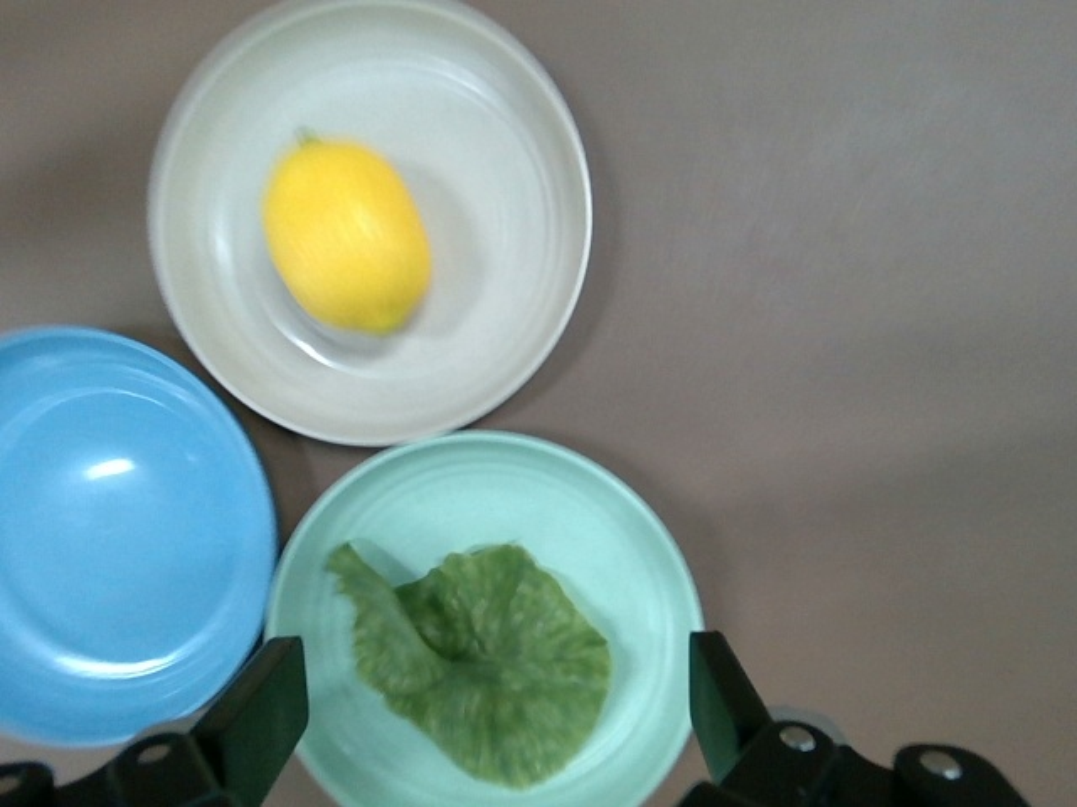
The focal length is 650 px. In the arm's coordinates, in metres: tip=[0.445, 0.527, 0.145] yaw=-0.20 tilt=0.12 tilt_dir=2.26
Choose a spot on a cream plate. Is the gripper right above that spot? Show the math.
Cream plate: at (416, 79)
Where the gripper would land: (542, 529)
Gap right in the picture ≈ -0.053 m
Gap up in the picture ≈ 0.200 m
Picture right, in the arm's axes = (cos(yaw), sin(yaw)) = (cos(-0.20), sin(-0.20)) = (0.980, -0.199)
Picture up, in the arm's axes = (-sin(yaw), cos(yaw)) = (0.199, 0.980)
Move = gap right × picture right + gap up × picture up = -0.053 × (0.980, -0.199) + 0.200 × (0.199, 0.980) = (-0.012, 0.207) m
Goal = tip + move = (0.445, 0.527) + (-0.012, 0.207) = (0.433, 0.734) m
Length of the move = √((-0.012)² + 0.207²) = 0.207 m
Lined up (within 0.02 m)? 0.207 ≥ 0.02, so no
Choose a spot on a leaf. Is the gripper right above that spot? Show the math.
Leaf: at (480, 651)
Where the gripper would land: (542, 529)
Gap right in the picture ≈ -0.028 m
Gap up in the picture ≈ -0.054 m
Picture right, in the arm's axes = (cos(yaw), sin(yaw)) = (cos(-0.20), sin(-0.20)) = (0.980, -0.199)
Picture up, in the arm's axes = (-sin(yaw), cos(yaw)) = (0.199, 0.980)
Move = gap right × picture right + gap up × picture up = -0.028 × (0.980, -0.199) + (-0.054) × (0.199, 0.980) = (-0.038, -0.047) m
Goal = tip + move = (0.445, 0.527) + (-0.038, -0.047) = (0.407, 0.480) m
Length of the move = √((-0.038)² + (-0.047)²) = 0.060 m
Lined up (within 0.02 m)? 0.060 ≥ 0.02, so no
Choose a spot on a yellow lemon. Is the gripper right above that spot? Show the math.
Yellow lemon: at (345, 236)
Where the gripper would land: (542, 529)
Gap right in the picture ≈ -0.067 m
Gap up in the picture ≈ 0.121 m
Picture right, in the arm's axes = (cos(yaw), sin(yaw)) = (cos(-0.20), sin(-0.20)) = (0.980, -0.199)
Picture up, in the arm's axes = (-sin(yaw), cos(yaw)) = (0.199, 0.980)
Move = gap right × picture right + gap up × picture up = -0.067 × (0.980, -0.199) + 0.121 × (0.199, 0.980) = (-0.042, 0.132) m
Goal = tip + move = (0.445, 0.527) + (-0.042, 0.132) = (0.403, 0.659) m
Length of the move = √((-0.042)² + 0.132²) = 0.139 m
Lined up (within 0.02 m)? 0.139 ≥ 0.02, so no
